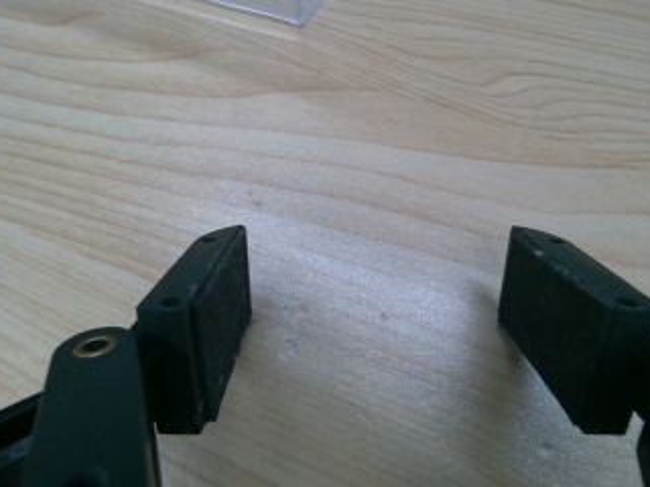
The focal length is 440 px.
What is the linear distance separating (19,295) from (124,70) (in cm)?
8.3

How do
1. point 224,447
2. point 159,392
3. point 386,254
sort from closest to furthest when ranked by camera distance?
point 159,392
point 224,447
point 386,254

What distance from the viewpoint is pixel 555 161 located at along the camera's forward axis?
5.16 inches

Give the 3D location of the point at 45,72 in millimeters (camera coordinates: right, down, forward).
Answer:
(-95, -59, 153)

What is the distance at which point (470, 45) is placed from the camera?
157mm

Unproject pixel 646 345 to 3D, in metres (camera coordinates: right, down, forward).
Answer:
(0.047, 0.015, 0.062)

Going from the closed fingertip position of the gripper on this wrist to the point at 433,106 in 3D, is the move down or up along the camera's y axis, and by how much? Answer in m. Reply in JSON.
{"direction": "up", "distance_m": 0.051}

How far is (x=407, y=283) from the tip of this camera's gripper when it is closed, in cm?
0.9

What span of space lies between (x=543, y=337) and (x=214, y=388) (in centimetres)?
5.8

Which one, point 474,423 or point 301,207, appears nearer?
point 474,423

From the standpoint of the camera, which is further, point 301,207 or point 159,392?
point 301,207

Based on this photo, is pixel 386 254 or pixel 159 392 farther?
pixel 386 254

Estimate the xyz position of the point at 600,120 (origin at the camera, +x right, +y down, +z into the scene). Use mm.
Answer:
(89, -40, 139)

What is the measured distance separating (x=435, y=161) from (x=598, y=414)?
8.3cm

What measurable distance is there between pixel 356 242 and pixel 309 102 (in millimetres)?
54

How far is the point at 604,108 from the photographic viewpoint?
141 mm

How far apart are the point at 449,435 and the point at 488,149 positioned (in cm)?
8.4

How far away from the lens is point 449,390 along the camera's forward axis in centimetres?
9.9

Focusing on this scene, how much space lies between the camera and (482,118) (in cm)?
14.0

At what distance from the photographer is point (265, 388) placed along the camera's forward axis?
10.0 cm

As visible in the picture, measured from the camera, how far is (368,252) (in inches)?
4.59

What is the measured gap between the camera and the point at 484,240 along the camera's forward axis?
118 millimetres

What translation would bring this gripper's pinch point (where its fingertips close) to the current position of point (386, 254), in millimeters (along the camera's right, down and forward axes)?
(4, -3, 4)

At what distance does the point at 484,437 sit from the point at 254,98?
0.118m

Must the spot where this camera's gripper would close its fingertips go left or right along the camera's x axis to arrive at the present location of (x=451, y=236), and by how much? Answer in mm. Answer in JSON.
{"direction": "right", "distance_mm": 22}

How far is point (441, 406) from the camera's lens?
0.097 m

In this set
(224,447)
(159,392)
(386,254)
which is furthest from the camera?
(386,254)
